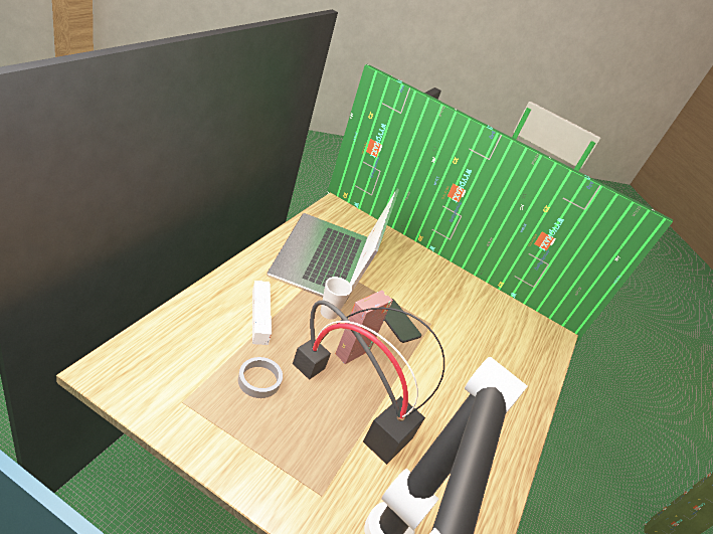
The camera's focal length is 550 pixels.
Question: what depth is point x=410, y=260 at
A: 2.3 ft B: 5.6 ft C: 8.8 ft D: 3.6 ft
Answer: B: 5.6 ft

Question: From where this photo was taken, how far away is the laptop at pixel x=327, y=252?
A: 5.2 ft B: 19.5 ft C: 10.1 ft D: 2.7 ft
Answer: A: 5.2 ft

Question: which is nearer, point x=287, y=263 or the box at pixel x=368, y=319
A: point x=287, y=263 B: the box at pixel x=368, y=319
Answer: B: the box at pixel x=368, y=319

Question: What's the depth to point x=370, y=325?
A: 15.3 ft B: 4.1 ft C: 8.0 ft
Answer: B: 4.1 ft

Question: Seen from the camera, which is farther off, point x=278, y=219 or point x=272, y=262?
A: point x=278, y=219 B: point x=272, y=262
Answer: A: point x=278, y=219

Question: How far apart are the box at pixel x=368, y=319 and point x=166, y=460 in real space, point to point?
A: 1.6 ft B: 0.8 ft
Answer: A: 1.6 ft

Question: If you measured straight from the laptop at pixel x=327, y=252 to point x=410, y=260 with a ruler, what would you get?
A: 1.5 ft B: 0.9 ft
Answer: B: 0.9 ft

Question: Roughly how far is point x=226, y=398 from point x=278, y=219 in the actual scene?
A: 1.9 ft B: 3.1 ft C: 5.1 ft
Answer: B: 3.1 ft

